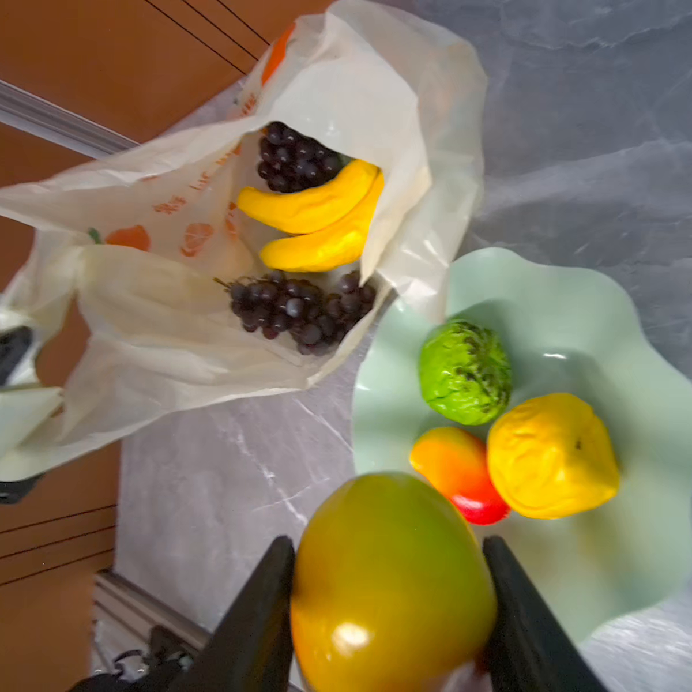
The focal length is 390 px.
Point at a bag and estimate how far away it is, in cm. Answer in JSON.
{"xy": [366, 75], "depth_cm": 15.7}
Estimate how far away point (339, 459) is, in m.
0.399
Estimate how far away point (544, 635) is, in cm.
6.5
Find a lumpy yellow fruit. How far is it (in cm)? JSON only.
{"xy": [551, 452], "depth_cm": 22.1}
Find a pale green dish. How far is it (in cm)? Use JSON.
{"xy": [608, 560], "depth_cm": 22.9}
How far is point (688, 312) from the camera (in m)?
0.248
